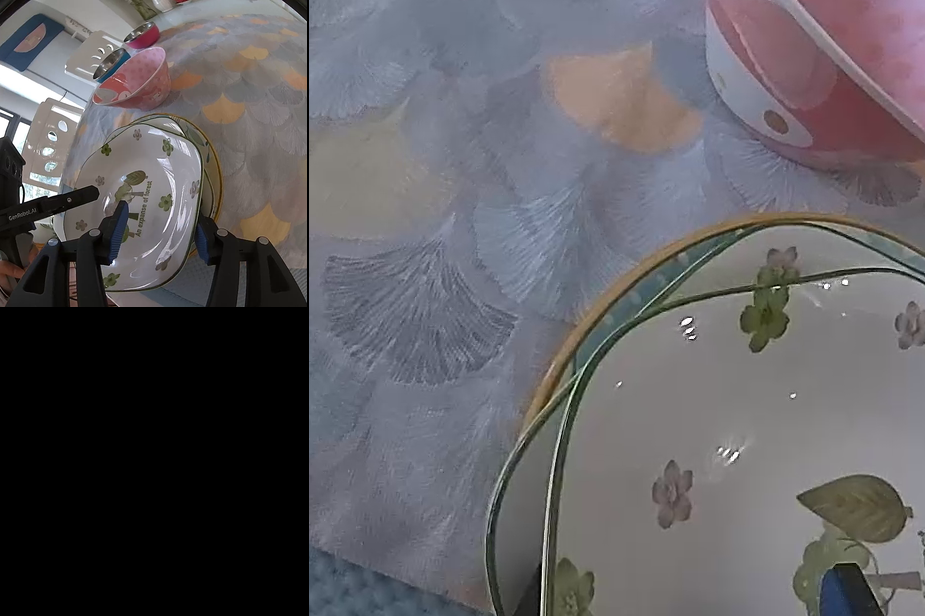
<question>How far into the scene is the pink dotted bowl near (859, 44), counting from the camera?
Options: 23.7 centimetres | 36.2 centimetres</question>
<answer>23.7 centimetres</answer>
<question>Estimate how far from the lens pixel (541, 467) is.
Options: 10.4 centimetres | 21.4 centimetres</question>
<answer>10.4 centimetres</answer>
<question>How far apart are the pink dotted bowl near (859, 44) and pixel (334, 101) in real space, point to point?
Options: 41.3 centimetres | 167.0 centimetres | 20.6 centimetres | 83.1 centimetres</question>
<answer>20.6 centimetres</answer>
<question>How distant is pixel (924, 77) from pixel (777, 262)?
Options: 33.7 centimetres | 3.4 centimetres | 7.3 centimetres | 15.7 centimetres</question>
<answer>15.7 centimetres</answer>
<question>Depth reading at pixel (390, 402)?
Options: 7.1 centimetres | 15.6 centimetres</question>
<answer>15.6 centimetres</answer>
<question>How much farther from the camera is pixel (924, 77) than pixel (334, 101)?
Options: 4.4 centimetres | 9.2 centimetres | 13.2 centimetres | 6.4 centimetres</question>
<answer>4.4 centimetres</answer>
